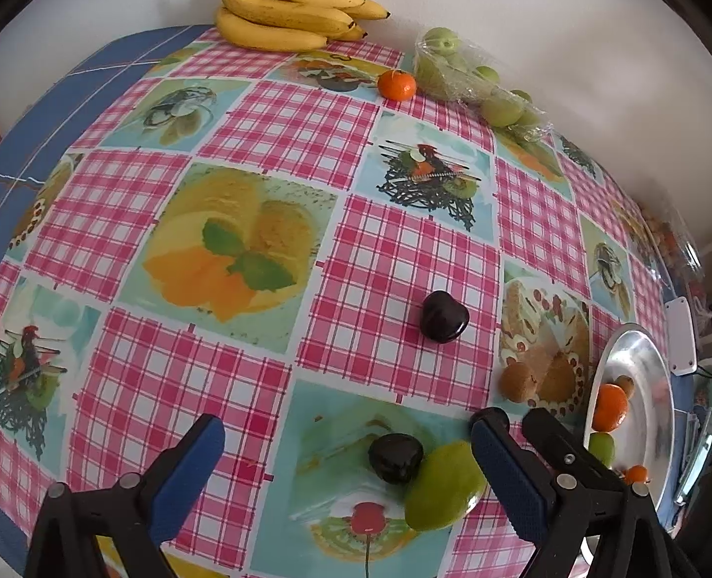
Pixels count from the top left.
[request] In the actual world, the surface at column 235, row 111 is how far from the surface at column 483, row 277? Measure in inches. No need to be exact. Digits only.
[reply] 10
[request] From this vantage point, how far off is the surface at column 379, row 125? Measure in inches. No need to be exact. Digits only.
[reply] 10
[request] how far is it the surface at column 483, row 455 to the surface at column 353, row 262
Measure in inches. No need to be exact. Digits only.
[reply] 5
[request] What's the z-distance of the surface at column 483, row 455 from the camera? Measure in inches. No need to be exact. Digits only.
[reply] 4
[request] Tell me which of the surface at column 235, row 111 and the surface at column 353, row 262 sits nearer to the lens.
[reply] surface at column 353, row 262
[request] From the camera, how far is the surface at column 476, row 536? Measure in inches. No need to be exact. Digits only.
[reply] 5
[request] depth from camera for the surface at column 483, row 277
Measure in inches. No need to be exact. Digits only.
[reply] 8
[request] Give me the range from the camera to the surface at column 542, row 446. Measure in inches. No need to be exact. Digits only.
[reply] 5
